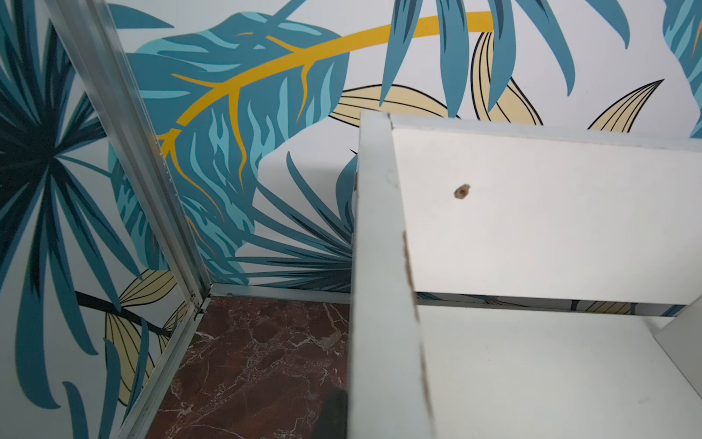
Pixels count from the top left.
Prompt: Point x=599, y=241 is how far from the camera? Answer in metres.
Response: 0.132m

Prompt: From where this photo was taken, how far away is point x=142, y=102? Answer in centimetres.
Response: 35.2cm

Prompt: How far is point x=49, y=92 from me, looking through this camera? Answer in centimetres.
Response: 28.5cm

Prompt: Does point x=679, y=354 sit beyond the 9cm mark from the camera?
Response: yes

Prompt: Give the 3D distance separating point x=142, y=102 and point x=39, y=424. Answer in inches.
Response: 12.5in

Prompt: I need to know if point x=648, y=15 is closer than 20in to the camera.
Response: yes

